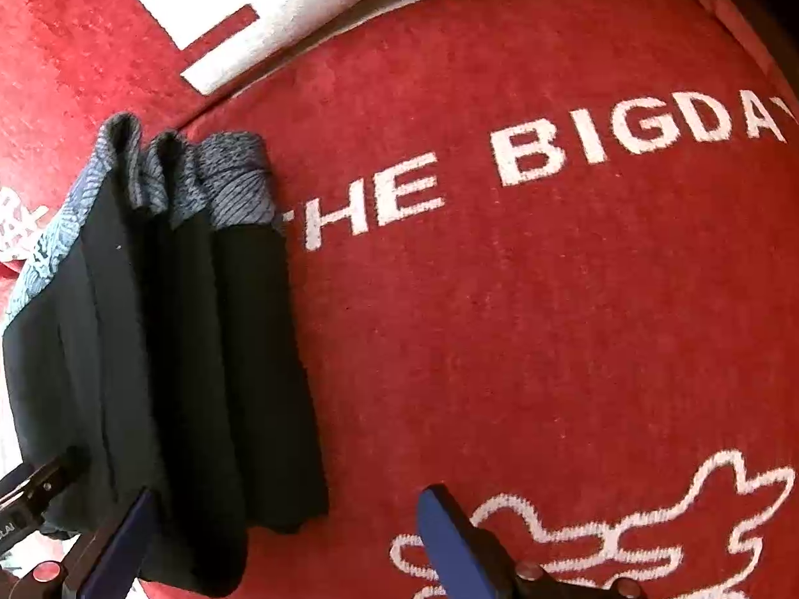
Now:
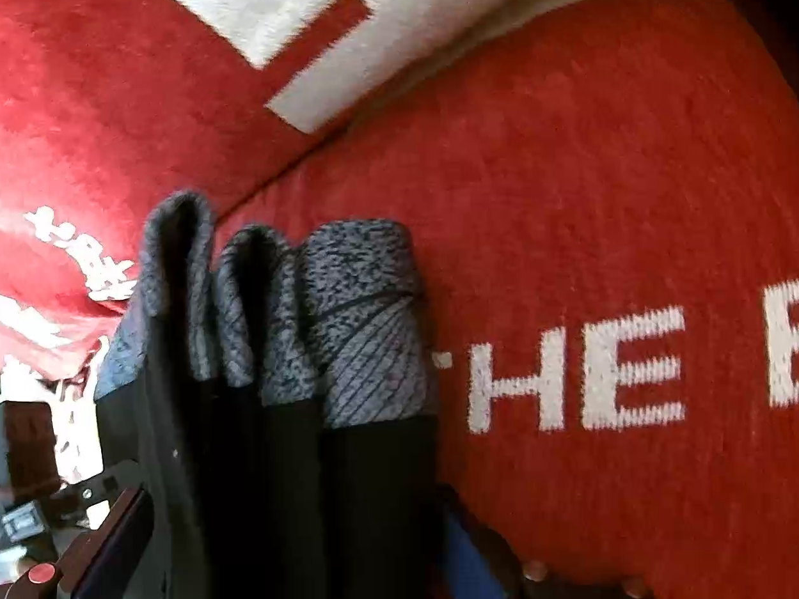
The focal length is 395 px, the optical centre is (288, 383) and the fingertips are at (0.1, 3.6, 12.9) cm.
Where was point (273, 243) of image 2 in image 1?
[180, 141]
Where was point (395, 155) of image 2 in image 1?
[262, 108]
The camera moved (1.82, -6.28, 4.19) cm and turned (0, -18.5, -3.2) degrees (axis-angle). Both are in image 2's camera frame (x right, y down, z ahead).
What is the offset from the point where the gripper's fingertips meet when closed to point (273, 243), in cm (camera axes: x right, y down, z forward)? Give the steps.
In image 1: (180, 141)
Lens distortion: too large to triangulate
Depth by eye: about 11.2 cm
Right of the camera: about -0.5 cm
Down from the camera: about -4.2 cm
Offset = (right, down, depth) - fingertips = (-0.5, -4.2, 11.2) - (0.1, 3.6, 12.9) = (-0.6, -7.8, -1.7) cm
Between the fingers? no
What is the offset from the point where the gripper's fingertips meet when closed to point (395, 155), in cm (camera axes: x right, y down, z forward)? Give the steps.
In image 1: (262, 108)
Lens distortion: too large to triangulate
Depth by eye: about 12.6 cm
Right of the camera: about 4.0 cm
Down from the camera: about -8.6 cm
Offset = (right, down, depth) - fingertips = (4.0, -8.6, 12.6) - (0.1, 3.6, 12.9) = (3.9, -12.2, -0.3) cm
Between the fingers? no
